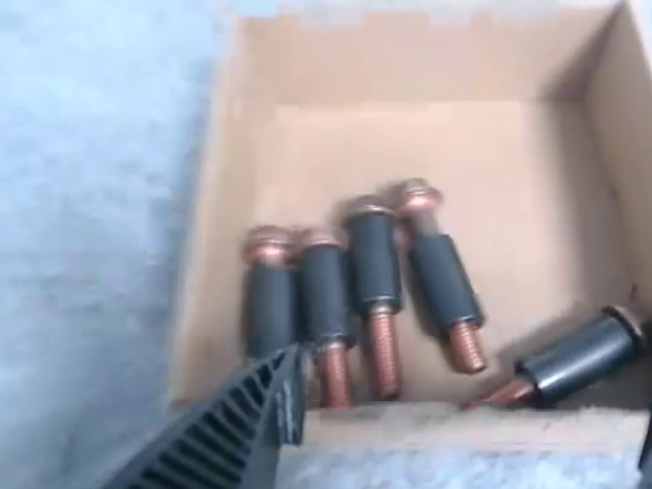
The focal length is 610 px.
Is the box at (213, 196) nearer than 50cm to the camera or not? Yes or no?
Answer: Yes
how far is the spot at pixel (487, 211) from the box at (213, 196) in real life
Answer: 11cm
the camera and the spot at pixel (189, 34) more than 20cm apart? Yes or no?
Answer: Yes
